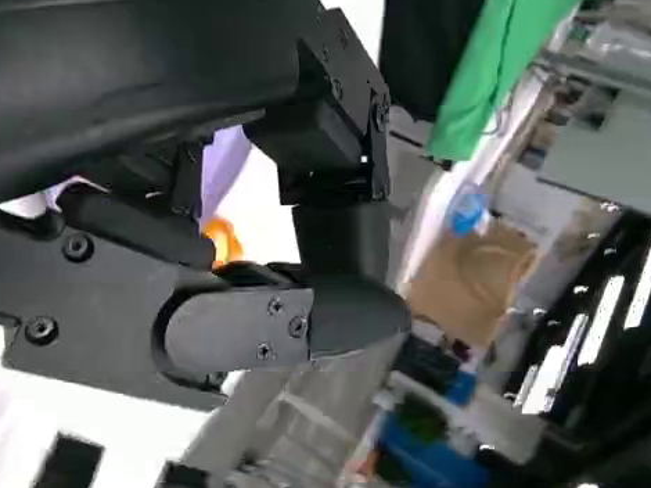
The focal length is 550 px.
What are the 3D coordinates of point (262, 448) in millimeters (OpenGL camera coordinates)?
(-405, -1315, -3490)

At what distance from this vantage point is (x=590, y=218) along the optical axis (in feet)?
17.786

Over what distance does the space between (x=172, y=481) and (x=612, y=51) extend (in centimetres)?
141.7

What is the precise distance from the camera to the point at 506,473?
4.789 m

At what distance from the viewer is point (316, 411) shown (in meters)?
3.781

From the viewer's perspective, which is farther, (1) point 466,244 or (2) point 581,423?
(2) point 581,423

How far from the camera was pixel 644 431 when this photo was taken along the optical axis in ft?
12.761

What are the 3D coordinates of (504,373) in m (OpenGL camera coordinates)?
(1.671, -1.215, -5.146)

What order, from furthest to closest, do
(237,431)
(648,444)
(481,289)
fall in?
(648,444)
(237,431)
(481,289)

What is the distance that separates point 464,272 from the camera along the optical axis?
130.1 cm

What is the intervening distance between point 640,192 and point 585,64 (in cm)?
35.9

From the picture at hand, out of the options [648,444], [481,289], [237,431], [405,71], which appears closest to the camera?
[405,71]

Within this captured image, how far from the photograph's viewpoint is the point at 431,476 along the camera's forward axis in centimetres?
493.2

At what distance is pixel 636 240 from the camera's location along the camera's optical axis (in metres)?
5.023

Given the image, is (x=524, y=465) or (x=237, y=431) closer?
(x=237, y=431)

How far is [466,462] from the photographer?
4.903m

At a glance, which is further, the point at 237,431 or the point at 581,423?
the point at 581,423

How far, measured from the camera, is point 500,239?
1.316 metres

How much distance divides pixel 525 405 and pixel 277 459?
8.220 ft

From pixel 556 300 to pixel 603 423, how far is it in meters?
1.289

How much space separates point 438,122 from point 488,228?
53.9 centimetres

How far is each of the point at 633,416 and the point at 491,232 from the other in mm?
3501

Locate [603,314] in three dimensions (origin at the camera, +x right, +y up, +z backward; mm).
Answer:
(2454, -622, -4884)
